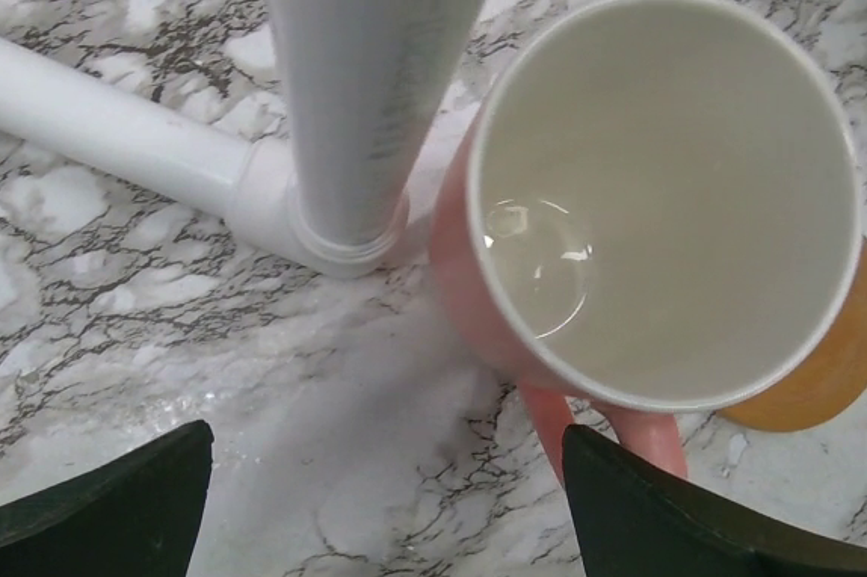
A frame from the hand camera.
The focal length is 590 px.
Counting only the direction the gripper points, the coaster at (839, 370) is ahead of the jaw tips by 2.4 inches.
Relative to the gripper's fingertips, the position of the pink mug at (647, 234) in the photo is higher.
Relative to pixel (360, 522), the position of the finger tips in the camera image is higher.
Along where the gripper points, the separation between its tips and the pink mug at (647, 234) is 2.5 inches.
